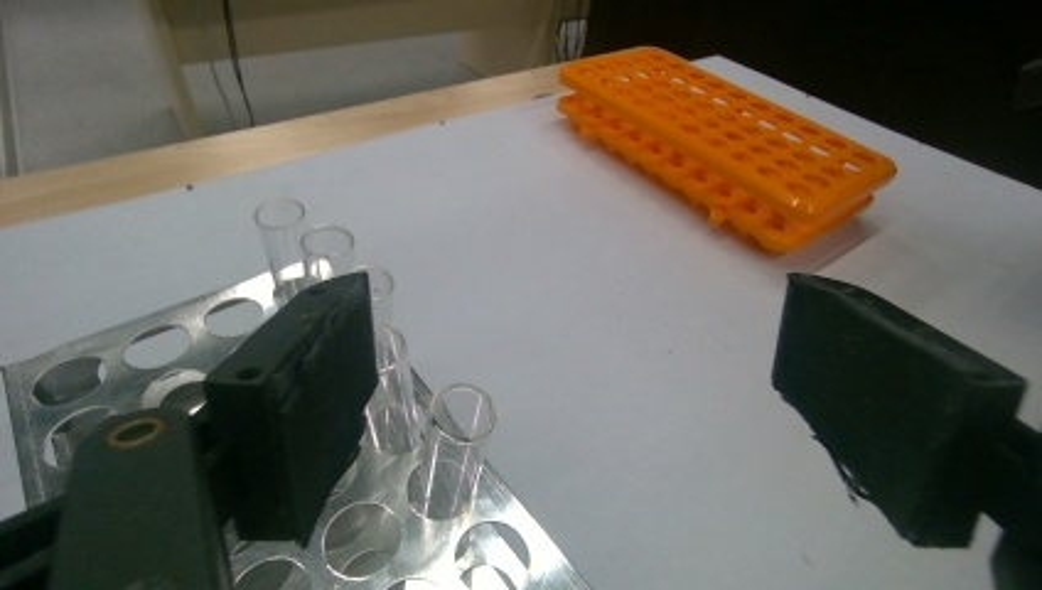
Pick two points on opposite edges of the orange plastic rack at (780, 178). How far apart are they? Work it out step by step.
Real size ≈ 24.5 cm
Edge pixels: (561, 75), (854, 216)
Size in pixels = √((854 − 561)² + (216 − 75)²) = 325 px
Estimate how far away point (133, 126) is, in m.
1.708
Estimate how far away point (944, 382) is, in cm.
6.4
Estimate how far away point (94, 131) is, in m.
1.663
